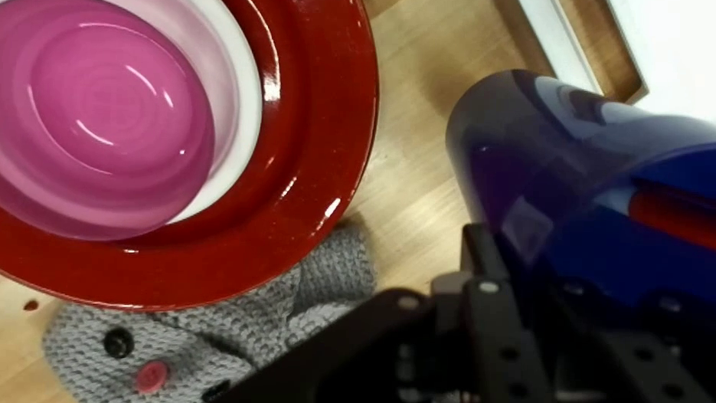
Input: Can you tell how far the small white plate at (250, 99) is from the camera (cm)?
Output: ~30.1cm
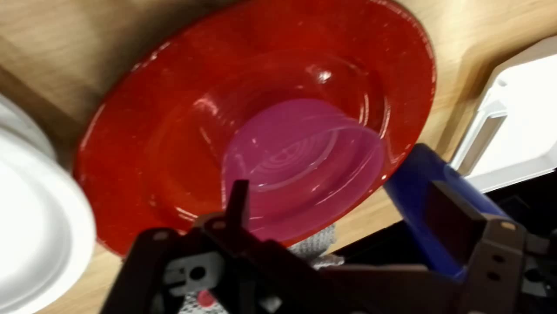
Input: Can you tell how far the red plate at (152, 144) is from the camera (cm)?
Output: ~18.6cm
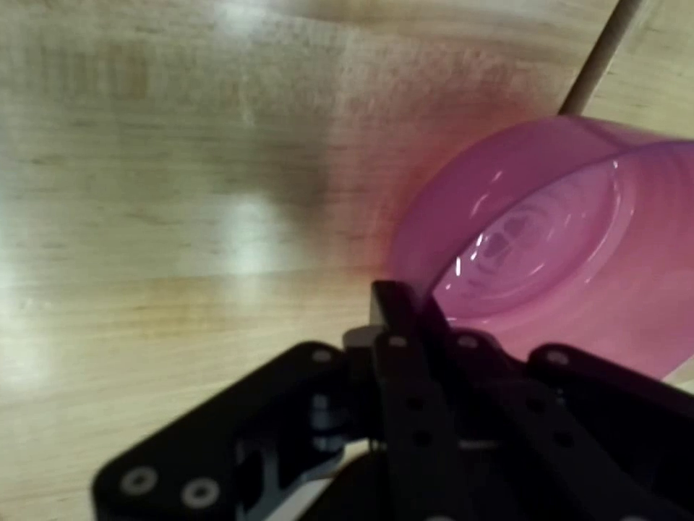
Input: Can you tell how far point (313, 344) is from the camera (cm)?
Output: ~12.1cm
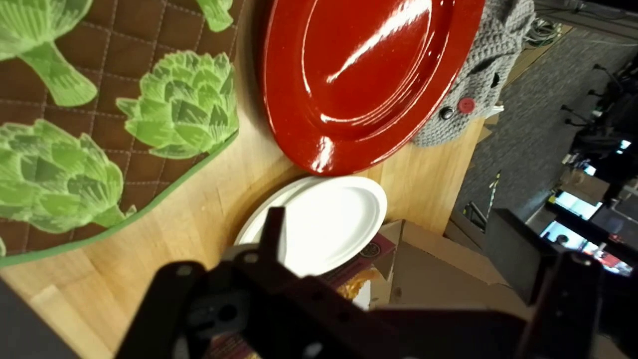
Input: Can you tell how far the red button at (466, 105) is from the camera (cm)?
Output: ~42.6cm
